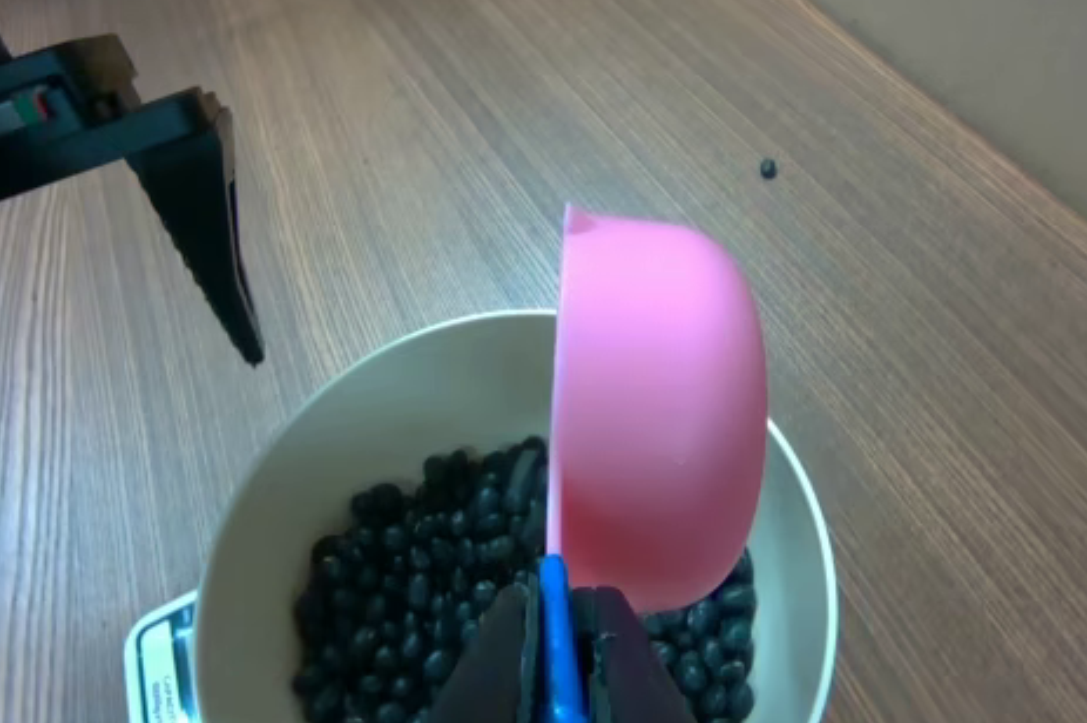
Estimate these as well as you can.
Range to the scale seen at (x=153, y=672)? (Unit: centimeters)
Around 27.7 centimeters
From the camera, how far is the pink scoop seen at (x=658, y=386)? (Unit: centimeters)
Around 12.1 centimeters
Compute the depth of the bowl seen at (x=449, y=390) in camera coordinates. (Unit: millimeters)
Around 262 millimeters
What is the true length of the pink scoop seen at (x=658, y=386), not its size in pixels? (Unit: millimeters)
Around 67 millimeters
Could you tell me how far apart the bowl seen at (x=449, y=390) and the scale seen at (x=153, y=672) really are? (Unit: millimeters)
Around 153 millimeters
